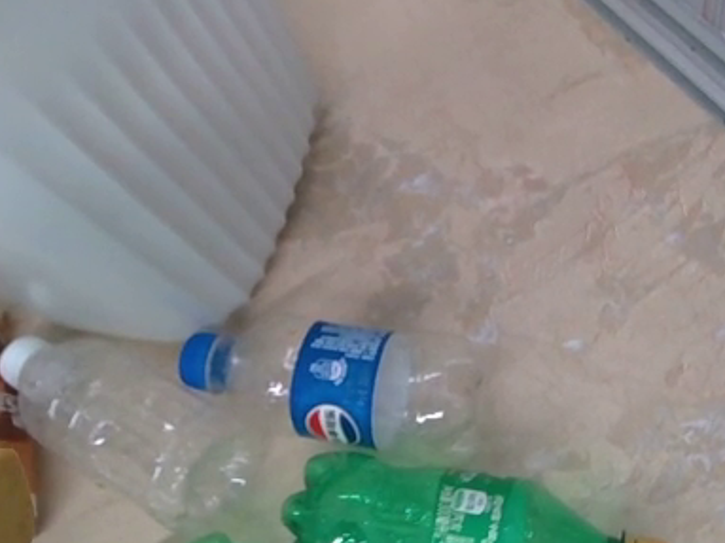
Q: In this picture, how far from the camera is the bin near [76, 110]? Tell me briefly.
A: The depth of the bin near [76, 110] is 10.5 in.
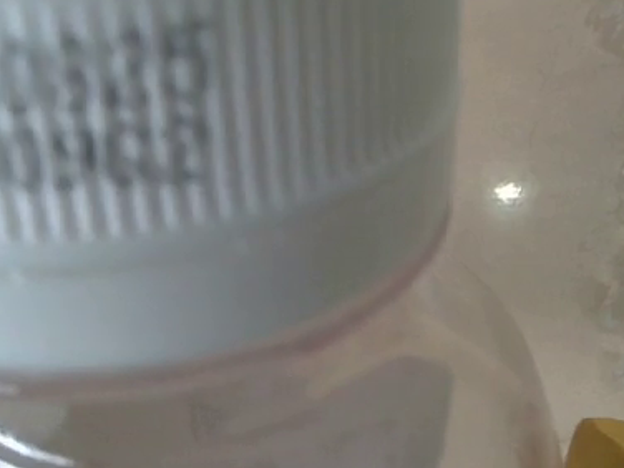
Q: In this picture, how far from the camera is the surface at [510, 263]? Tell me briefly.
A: The depth of the surface at [510, 263] is 17.1 in.
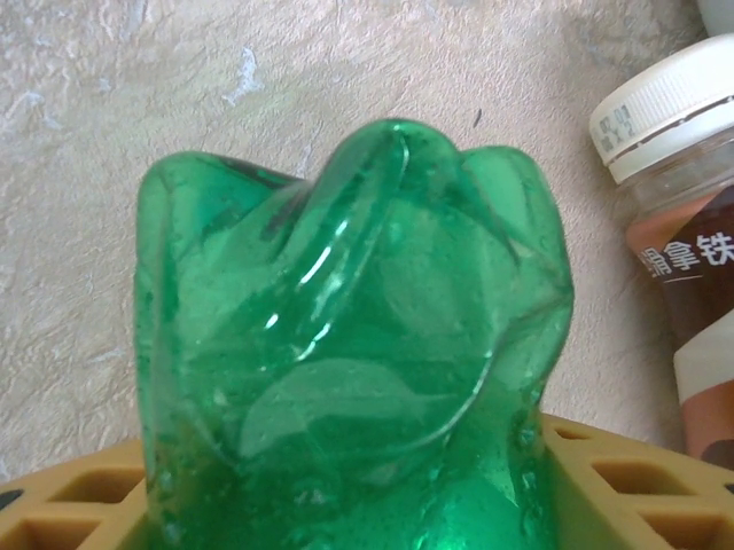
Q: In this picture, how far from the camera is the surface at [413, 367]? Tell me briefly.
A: The depth of the surface at [413, 367] is 2.4 in.
